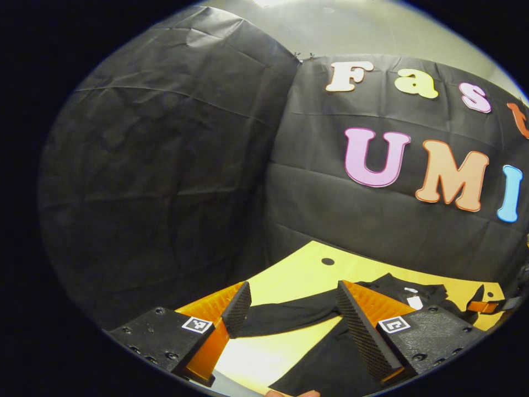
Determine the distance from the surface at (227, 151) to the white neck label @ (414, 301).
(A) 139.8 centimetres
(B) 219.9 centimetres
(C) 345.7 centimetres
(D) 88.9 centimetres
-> D
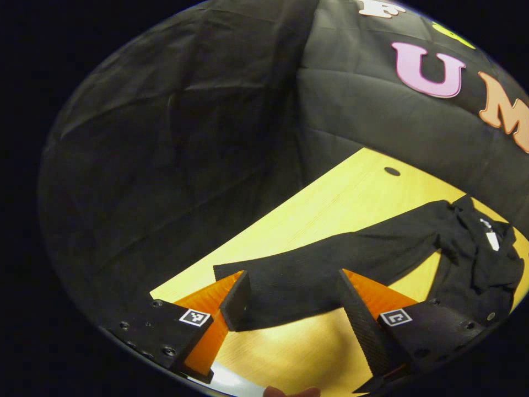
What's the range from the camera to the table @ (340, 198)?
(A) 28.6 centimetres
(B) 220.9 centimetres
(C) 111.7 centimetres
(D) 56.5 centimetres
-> A
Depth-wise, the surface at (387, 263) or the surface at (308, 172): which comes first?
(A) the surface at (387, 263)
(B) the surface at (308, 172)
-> A
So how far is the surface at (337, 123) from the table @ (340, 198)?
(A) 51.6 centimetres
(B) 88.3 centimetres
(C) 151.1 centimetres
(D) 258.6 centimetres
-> A
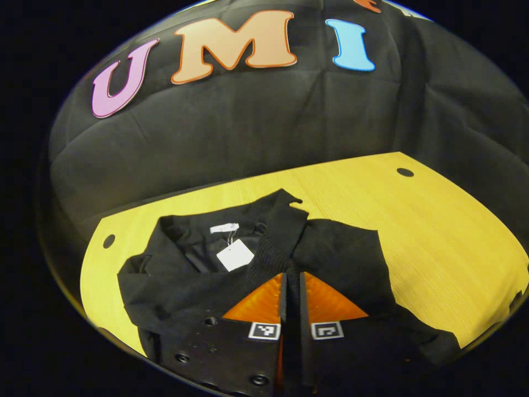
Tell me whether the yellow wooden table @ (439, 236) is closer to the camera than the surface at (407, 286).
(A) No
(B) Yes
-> A
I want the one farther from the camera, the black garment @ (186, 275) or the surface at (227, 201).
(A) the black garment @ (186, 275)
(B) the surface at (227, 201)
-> B
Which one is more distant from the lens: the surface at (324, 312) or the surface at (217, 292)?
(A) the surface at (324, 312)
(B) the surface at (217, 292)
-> B
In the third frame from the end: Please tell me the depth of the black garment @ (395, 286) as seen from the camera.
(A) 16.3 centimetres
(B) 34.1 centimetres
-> B
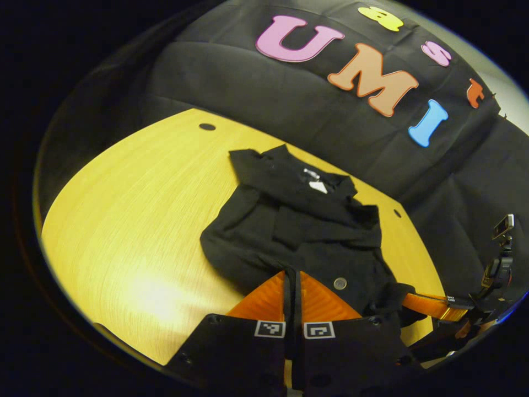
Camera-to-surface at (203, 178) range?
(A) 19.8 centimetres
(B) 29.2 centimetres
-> B
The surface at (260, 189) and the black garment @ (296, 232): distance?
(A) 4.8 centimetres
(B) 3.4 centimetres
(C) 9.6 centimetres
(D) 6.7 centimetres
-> C
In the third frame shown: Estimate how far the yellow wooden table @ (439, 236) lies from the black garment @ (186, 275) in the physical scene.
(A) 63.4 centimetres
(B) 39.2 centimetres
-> B
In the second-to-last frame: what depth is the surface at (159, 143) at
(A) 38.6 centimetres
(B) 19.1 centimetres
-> A
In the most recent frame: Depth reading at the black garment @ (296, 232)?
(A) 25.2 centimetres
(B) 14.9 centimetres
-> A
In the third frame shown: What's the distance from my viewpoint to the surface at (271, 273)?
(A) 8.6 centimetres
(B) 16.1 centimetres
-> B
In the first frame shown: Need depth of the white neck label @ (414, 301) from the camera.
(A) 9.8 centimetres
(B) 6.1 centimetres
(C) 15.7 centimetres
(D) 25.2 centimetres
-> D
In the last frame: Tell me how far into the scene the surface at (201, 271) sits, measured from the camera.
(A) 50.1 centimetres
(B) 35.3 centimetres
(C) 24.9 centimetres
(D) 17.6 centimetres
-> D
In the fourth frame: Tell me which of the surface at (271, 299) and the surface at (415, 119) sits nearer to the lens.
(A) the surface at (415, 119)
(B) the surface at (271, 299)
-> B
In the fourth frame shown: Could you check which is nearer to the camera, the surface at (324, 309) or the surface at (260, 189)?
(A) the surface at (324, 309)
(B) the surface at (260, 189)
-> A
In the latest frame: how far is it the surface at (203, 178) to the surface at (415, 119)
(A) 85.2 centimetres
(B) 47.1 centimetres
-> A
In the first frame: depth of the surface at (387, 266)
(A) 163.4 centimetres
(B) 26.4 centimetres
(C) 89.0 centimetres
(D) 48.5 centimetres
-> D
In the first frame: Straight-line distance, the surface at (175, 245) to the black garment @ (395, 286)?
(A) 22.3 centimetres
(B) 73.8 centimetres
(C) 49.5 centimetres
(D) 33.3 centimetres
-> B
